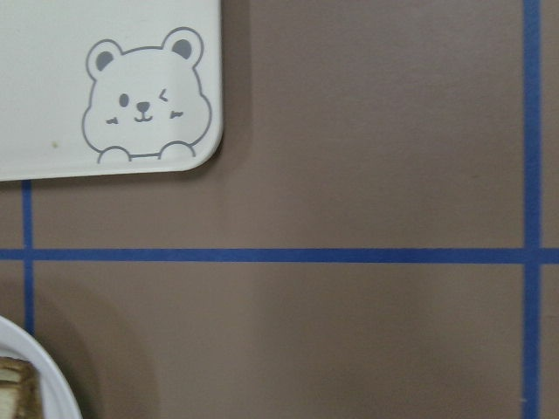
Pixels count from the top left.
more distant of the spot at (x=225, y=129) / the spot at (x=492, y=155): The spot at (x=225, y=129).
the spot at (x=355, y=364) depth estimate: 28.4 cm.
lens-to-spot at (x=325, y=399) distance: 28.9 cm.
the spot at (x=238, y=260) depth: 30.6 cm.
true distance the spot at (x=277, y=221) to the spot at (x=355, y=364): 11.6 cm.
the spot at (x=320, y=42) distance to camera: 29.1 cm.
